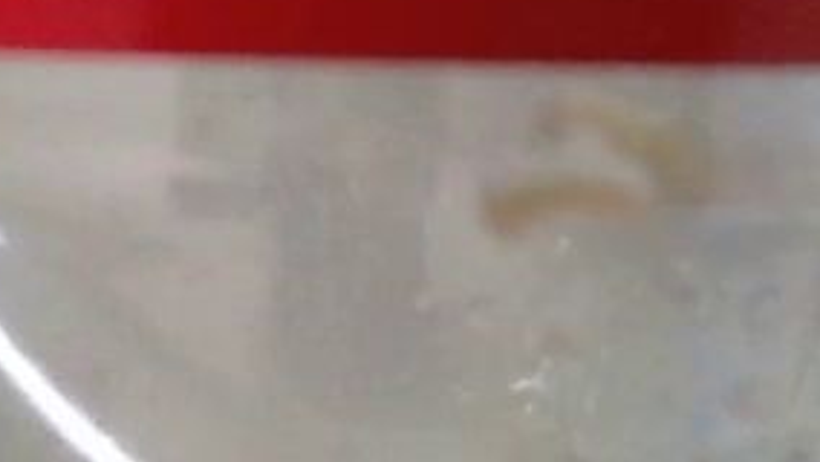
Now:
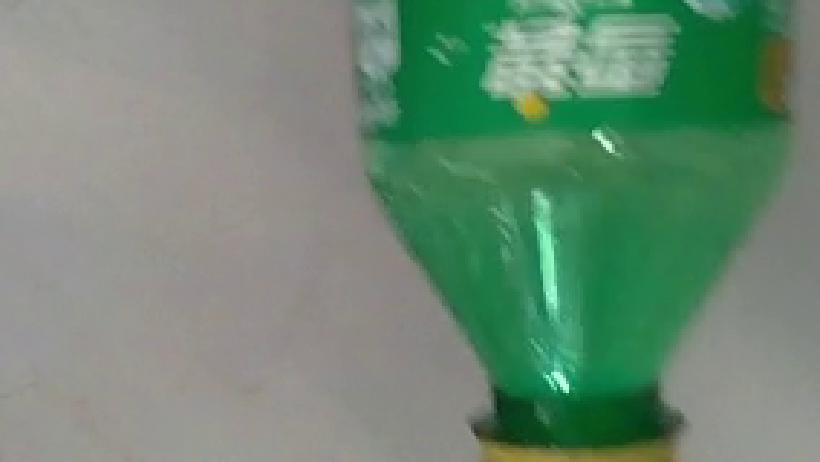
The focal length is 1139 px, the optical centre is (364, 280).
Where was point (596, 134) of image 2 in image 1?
moved
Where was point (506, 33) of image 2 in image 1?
moved
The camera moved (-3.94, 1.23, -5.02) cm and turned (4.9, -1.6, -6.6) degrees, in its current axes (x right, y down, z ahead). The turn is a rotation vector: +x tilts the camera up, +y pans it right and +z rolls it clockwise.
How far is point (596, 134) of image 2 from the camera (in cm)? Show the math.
Match in image 1: it moved, so can't triangulate
Estimated depth ≈ 14.3 cm
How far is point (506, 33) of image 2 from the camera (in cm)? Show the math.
Match in image 1: it moved, so can't triangulate
Estimated depth ≈ 14.4 cm
